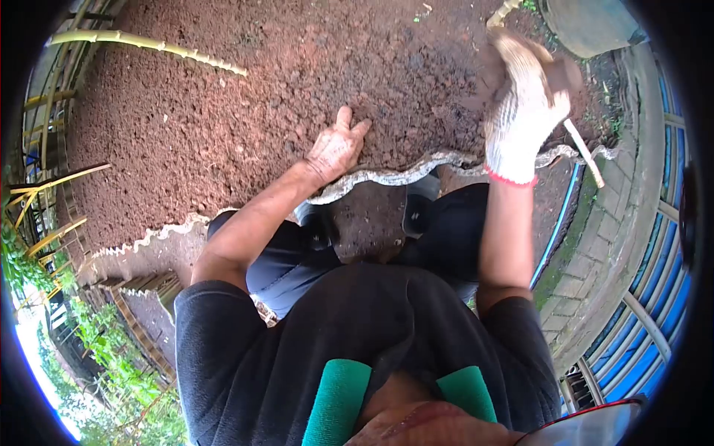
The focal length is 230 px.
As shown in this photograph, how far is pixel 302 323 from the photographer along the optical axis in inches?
7.91

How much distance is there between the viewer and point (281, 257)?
0.425 metres

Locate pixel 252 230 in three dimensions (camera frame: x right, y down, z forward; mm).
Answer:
(-133, 16, 297)

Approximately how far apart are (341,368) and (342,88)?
428mm

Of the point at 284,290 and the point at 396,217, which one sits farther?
the point at 396,217

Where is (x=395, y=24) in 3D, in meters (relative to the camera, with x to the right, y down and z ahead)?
(0.100, -0.413, 0.347)

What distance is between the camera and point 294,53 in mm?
357

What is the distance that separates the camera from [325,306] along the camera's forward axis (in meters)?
0.219

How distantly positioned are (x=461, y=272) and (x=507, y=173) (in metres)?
0.220

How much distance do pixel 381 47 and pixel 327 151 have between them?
27.6 cm

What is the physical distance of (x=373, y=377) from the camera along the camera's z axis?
139 mm

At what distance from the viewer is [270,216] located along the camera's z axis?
1.014 feet

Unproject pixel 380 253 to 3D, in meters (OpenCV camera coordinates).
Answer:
(0.110, 0.119, 0.780)

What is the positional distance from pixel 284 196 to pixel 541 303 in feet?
3.680

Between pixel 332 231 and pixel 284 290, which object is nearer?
pixel 284 290

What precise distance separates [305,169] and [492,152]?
26.6 cm

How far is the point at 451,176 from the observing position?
68.3 centimetres

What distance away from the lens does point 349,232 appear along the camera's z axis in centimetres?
80.7

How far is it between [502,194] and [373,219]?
584 millimetres

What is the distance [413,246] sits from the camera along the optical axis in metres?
0.448
